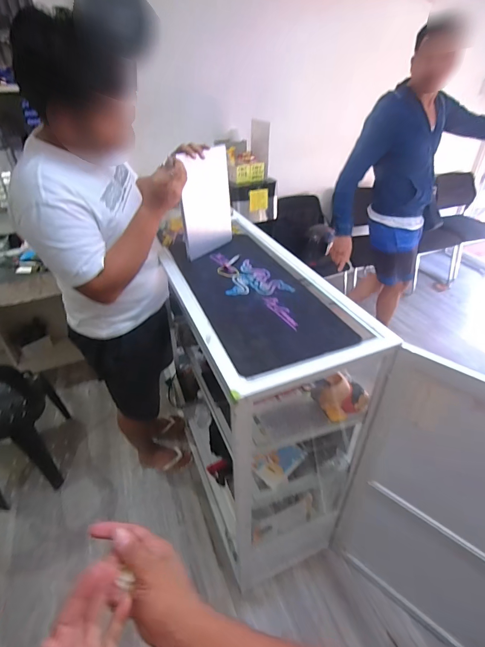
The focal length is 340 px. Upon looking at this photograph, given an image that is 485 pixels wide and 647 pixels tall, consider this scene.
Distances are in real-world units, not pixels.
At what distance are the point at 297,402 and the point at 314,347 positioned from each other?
0.647 feet

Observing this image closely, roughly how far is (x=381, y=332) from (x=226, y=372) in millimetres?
380

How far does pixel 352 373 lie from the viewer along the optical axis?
37.88 inches

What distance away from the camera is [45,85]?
2.321ft

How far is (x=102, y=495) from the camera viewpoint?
1.471m

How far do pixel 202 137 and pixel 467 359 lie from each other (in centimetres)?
225.9

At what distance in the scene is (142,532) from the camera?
41.1cm

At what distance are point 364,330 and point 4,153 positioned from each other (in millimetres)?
1658

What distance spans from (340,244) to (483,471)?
3.707 ft

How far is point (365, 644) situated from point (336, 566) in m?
0.221

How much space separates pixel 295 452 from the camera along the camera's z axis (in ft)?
3.152

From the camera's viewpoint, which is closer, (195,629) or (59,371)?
(195,629)

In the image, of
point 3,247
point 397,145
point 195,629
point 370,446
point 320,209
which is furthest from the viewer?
point 320,209

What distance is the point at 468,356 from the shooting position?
2248 mm

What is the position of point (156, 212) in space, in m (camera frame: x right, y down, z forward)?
(-0.225, -0.289, 0.878)

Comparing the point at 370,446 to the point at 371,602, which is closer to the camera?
the point at 370,446

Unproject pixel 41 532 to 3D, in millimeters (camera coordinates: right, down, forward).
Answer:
(-801, 833, 1338)

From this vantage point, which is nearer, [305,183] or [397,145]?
[397,145]

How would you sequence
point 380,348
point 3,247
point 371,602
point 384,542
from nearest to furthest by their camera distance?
point 380,348 < point 371,602 < point 384,542 < point 3,247

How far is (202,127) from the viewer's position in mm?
2095

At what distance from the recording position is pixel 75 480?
5.003 feet

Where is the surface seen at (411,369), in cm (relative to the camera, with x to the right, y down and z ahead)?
(37.5, 10.2, 74.5)

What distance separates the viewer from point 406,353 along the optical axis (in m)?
0.732
